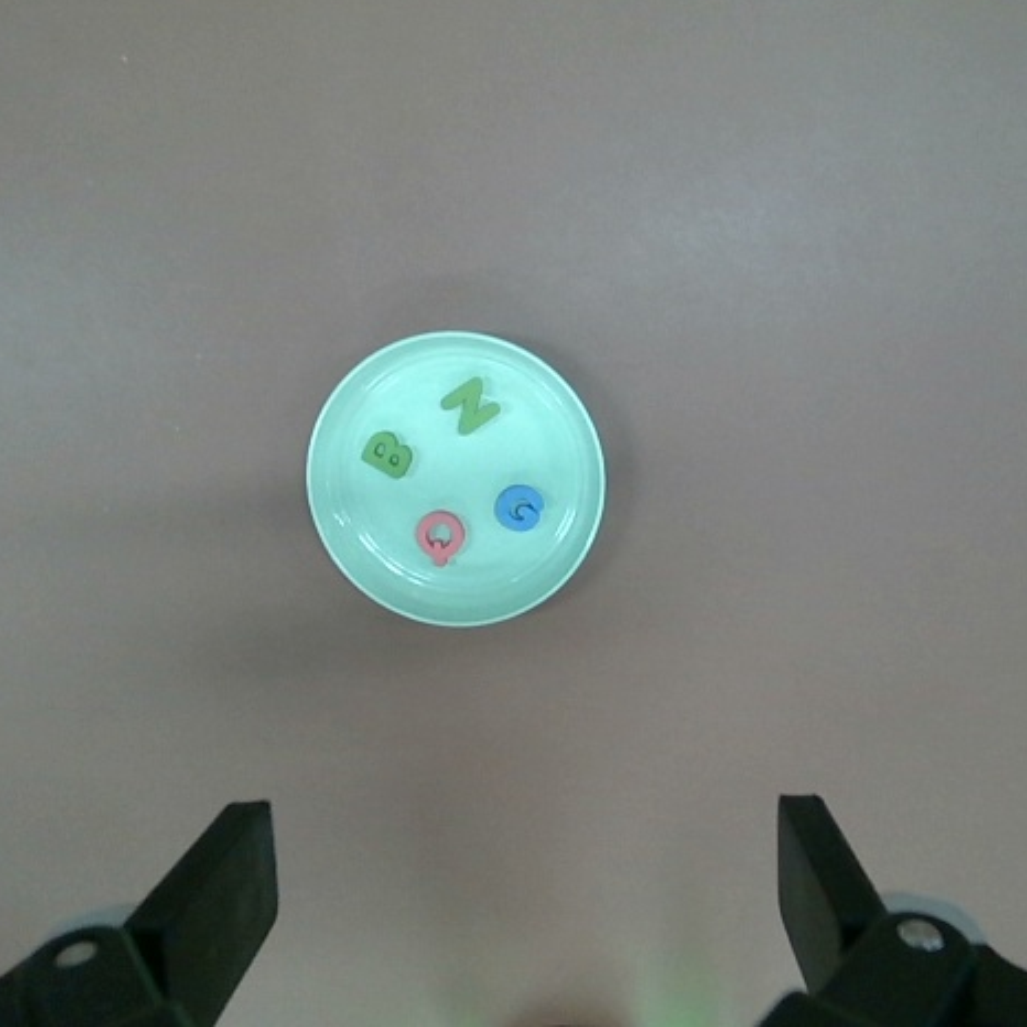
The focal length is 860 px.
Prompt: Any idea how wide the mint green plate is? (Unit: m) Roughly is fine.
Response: ~0.20 m.

